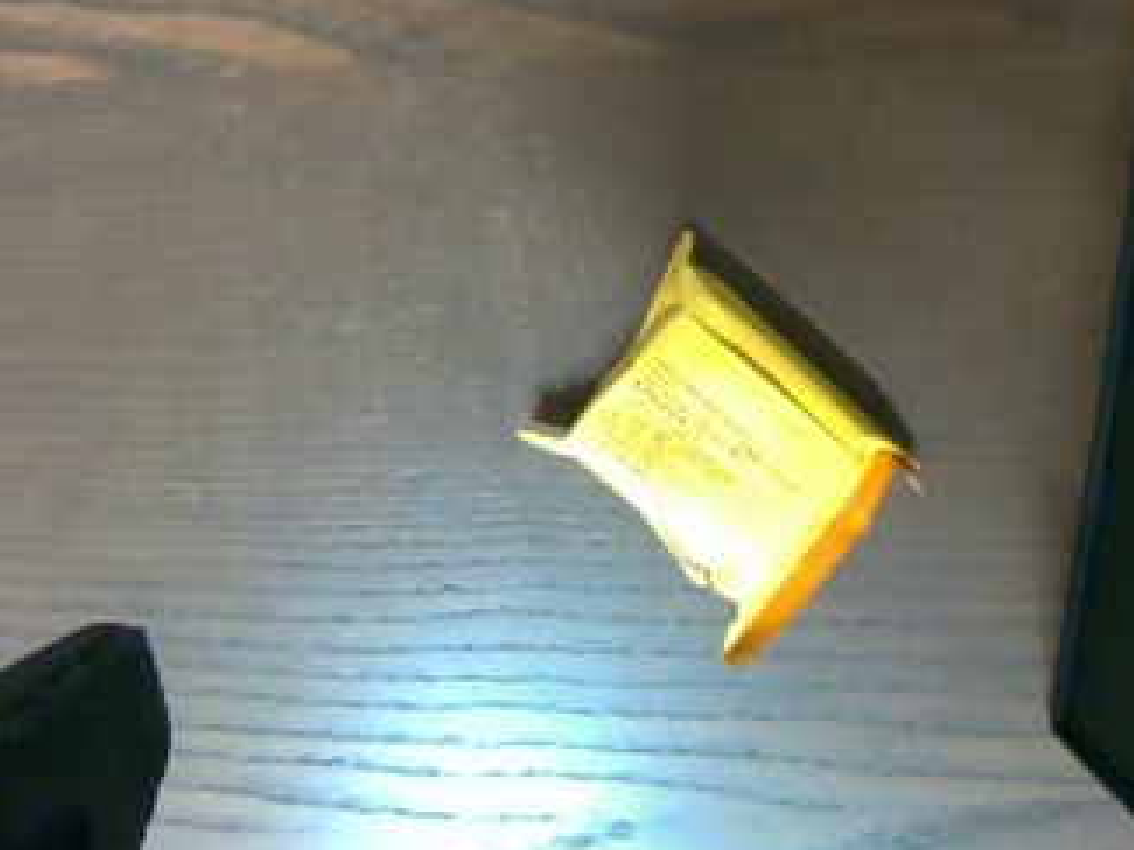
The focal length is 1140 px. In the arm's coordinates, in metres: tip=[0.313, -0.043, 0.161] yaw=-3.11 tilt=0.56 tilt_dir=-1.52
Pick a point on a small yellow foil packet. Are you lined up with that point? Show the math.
Small yellow foil packet: pixel (719, 431)
Spot straight below the gripper: (678, 521)
Offset right in the image ≈ 0.009 m
Offset up in the image ≈ 0.019 m
Image right, in the arm's axes = (cos(yaw), sin(yaw)) = (cos(-3.11), sin(-3.11)) = (-1.000, -0.032)
Image up, in the arm's axes = (-sin(yaw), cos(yaw)) = (0.032, -1.000)
Move = offset right × image right + offset up × image up = 0.009 × (-1.000, -0.032) + 0.019 × (0.032, -1.000) = (-0.008, -0.019) m
Goal = tip + move = (0.313, -0.043) + (-0.008, -0.019) = (0.305, -0.062) m
Length of the move = √((-0.008)² + (-0.019)²) = 0.021 m
Lined up (within 0.02 m)? 0.021 ≥ 0.02, so no
